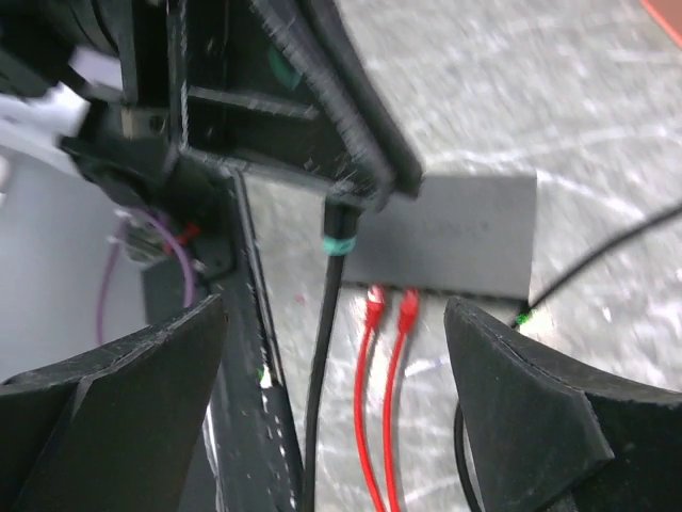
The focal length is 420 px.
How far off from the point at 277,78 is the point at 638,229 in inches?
11.49

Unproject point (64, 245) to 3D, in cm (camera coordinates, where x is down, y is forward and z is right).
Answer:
(-1.0, 52.2, -35.8)

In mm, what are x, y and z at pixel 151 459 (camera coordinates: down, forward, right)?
(46, 94, -44)

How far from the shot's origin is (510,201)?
32.3 cm

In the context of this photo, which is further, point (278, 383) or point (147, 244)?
point (147, 244)

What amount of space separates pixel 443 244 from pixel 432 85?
7.19 inches

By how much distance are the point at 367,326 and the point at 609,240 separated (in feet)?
0.640

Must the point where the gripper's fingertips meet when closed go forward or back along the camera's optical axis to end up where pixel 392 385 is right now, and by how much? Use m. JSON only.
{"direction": "forward", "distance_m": 0.169}

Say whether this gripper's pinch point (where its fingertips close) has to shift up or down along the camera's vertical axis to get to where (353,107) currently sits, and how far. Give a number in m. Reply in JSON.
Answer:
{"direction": "up", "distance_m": 0.066}

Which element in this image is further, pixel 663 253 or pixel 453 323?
pixel 663 253

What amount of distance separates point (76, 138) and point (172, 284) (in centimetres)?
16.9

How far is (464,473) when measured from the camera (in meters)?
0.285

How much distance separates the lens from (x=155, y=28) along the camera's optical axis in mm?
145

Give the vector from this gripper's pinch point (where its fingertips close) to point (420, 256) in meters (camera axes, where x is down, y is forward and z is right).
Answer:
(-0.016, 0.184, 0.062)

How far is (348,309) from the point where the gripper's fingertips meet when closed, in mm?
218

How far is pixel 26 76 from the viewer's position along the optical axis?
214mm

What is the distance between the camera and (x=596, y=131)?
34.3cm

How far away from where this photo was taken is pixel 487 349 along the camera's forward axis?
102 millimetres

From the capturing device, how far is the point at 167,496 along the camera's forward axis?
0.335 ft

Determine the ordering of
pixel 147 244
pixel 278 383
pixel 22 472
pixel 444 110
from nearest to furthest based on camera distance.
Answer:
1. pixel 22 472
2. pixel 278 383
3. pixel 444 110
4. pixel 147 244

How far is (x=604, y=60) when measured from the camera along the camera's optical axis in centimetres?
36.3

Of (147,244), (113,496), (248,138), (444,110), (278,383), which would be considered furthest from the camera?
(147,244)

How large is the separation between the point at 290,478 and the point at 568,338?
0.780 feet

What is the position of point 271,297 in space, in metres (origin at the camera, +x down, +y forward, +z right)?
(0.041, 0.397, -0.073)

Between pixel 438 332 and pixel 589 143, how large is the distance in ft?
0.653

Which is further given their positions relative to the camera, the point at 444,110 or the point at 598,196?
the point at 444,110

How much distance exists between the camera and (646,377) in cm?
27.5
